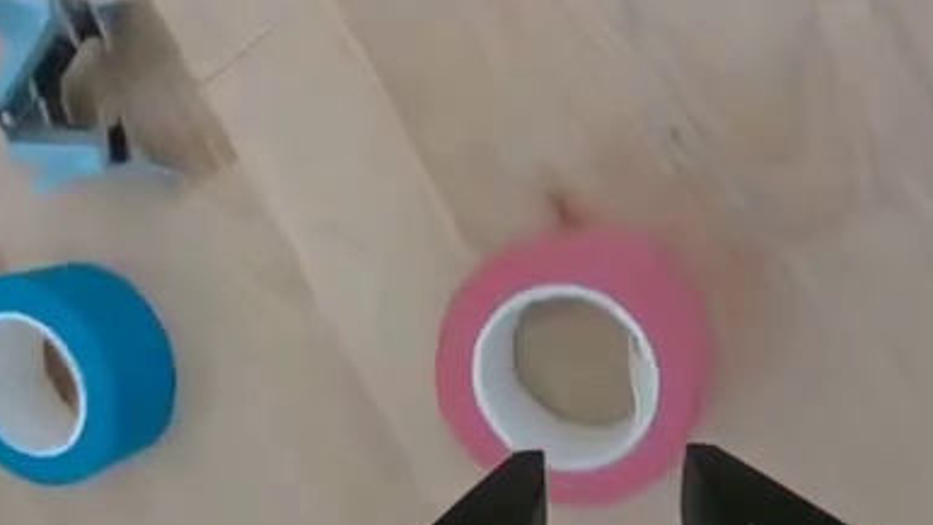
which way in the cam pic up or down so the jaws face the pink roll at (598, 267)
A) down
B) up
B
What's the approach-axis offset to the blue roll at (78, 313) from the fingertips?
A) 20.6 cm
B) 10.4 cm
B
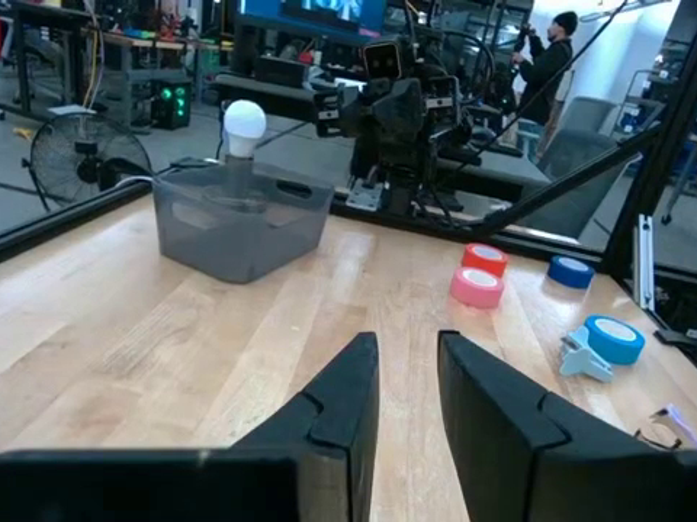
What's the approach-axis offset to the grey bin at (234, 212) from the fingertips?
A) 34.4 cm
B) 21.3 cm
A
